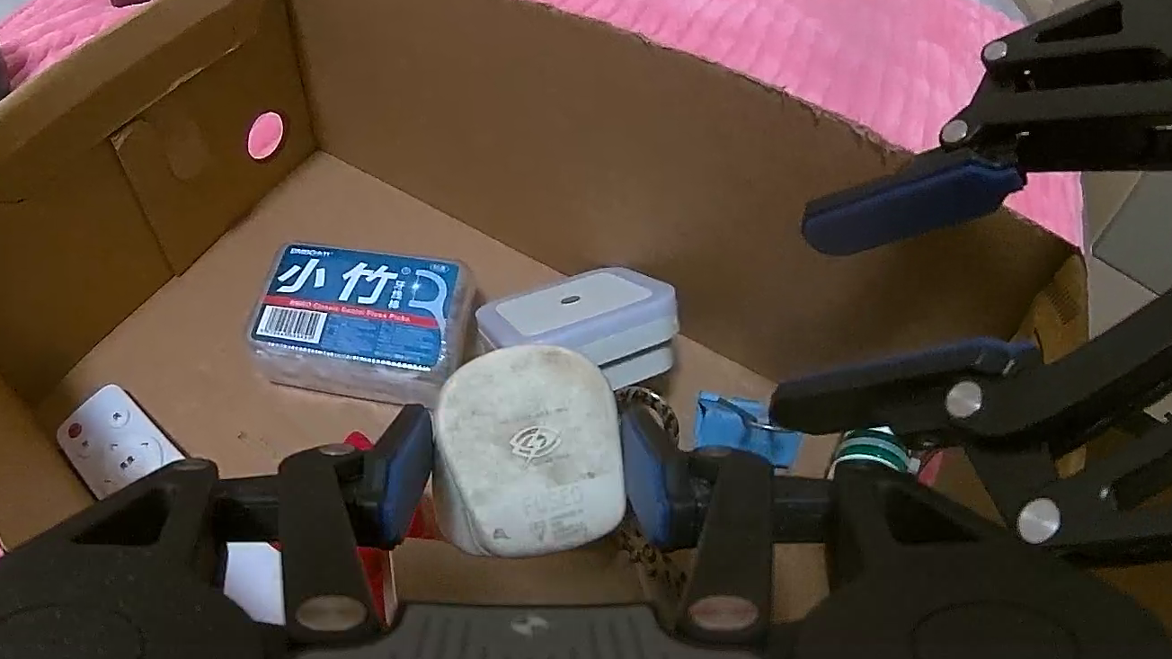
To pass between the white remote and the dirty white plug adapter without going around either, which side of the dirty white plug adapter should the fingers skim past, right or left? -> left
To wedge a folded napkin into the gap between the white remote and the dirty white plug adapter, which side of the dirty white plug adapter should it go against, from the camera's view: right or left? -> left
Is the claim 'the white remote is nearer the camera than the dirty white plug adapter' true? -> no
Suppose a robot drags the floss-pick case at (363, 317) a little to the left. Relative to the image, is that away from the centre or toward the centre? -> away from the centre
